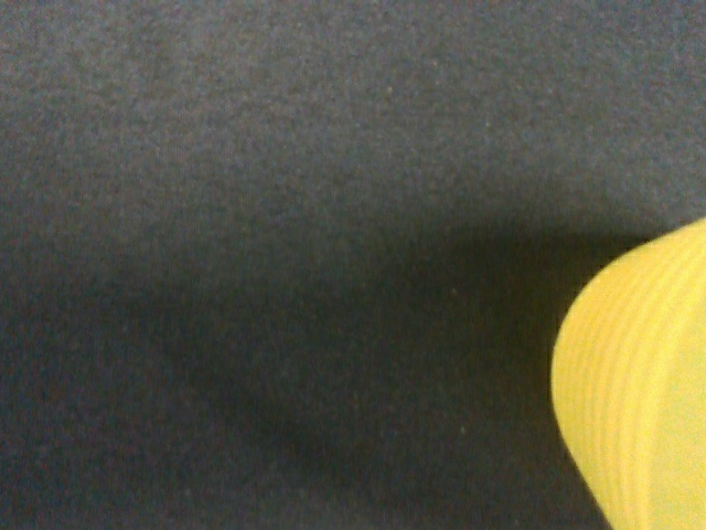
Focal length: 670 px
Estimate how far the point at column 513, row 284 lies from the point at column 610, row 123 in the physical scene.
roughly 38 mm
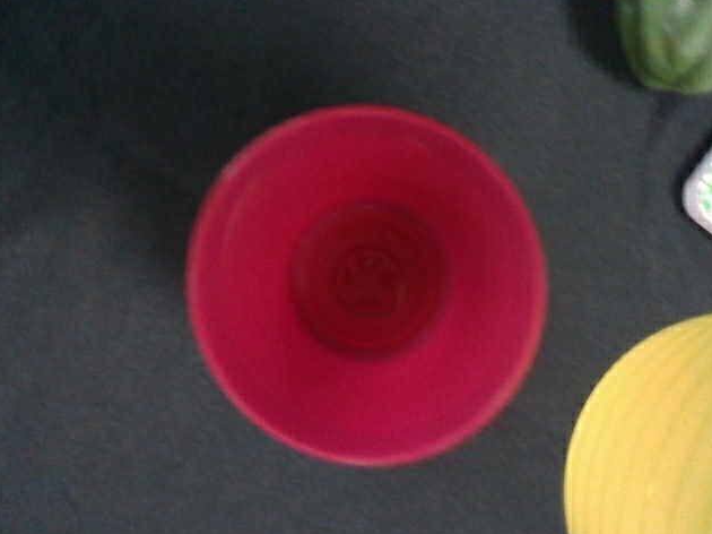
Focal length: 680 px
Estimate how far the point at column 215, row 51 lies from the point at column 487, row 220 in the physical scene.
roughly 122 mm
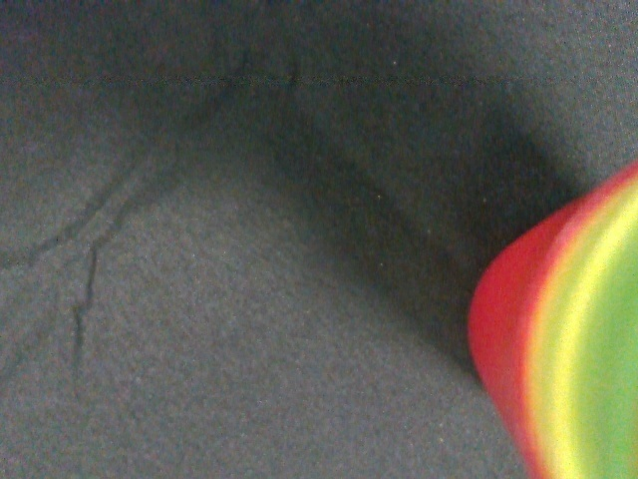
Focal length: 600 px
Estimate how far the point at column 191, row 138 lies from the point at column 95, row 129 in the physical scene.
roughly 29 mm
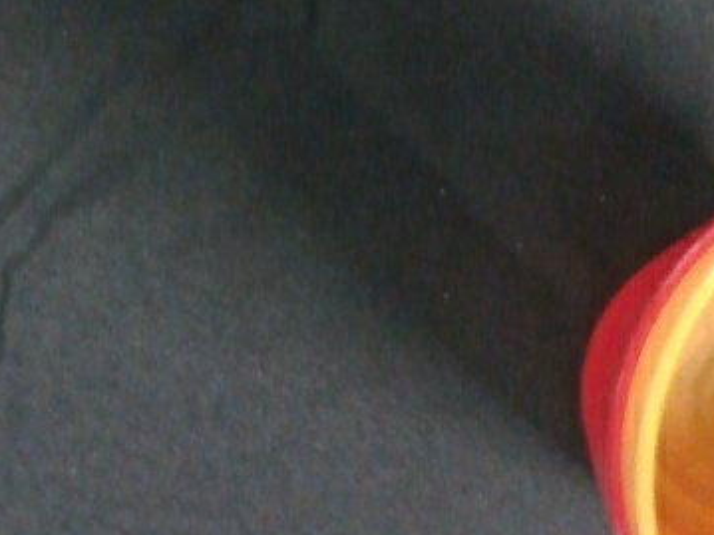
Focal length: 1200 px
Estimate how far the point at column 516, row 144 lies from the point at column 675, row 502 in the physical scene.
roughly 71 mm
